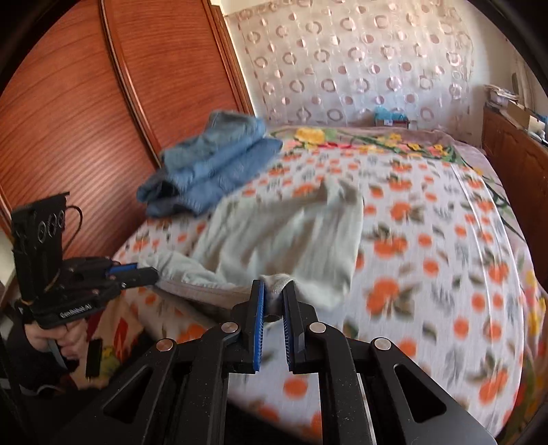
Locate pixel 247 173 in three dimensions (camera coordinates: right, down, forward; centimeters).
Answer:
(-5.1, -12.3, 41.9)

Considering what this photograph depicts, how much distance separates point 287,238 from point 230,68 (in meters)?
1.350

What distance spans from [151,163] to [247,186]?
68.1cm

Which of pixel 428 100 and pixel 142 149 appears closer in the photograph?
pixel 142 149

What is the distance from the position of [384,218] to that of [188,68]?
3.838 feet

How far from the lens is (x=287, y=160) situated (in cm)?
46.5

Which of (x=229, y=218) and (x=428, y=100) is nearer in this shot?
(x=229, y=218)

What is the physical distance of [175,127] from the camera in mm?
857

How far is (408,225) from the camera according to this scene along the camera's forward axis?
24.2 centimetres

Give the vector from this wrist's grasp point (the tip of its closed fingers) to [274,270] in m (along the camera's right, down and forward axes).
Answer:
(0.001, 0.004, 0.102)

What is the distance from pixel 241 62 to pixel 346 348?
2.550 meters

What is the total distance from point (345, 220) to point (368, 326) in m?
0.128

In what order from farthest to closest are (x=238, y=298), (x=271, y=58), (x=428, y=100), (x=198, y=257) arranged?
(x=271, y=58) > (x=428, y=100) > (x=198, y=257) > (x=238, y=298)

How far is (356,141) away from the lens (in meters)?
1.060

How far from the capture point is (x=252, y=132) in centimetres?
42.2

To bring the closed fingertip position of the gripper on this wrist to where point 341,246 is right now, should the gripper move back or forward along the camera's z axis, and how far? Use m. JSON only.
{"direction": "forward", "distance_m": 0.093}

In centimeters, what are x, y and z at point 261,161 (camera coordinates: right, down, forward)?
(-2.3, -15.6, 43.8)

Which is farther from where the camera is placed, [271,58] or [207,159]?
[271,58]

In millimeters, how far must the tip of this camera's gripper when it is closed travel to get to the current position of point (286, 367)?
93

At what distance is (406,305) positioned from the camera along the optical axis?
17.2cm

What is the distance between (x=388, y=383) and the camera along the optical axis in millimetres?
46

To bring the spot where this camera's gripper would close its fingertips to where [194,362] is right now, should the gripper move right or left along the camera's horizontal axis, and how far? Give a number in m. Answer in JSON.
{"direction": "left", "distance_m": 0.028}

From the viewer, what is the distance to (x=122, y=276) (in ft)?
0.547

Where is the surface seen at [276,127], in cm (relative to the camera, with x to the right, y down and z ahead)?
(4.2, -121.1, 219.9)

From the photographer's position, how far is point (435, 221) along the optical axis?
0.761ft

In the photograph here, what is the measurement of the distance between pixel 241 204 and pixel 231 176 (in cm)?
7.8

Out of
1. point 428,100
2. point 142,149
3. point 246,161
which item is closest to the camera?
point 246,161
